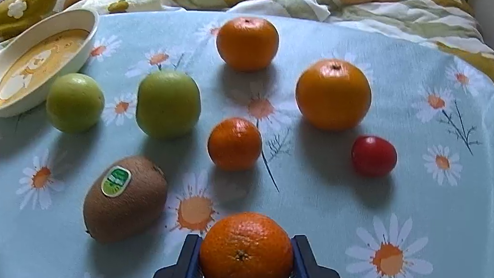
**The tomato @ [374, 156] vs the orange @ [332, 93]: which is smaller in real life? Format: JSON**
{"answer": "tomato"}

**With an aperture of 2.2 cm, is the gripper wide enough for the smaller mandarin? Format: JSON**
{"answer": false}

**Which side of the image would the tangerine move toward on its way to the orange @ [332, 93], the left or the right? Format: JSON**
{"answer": "right"}

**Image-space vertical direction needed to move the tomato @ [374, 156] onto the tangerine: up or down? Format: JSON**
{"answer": "down"}

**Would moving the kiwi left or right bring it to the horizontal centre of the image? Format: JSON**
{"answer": "right"}

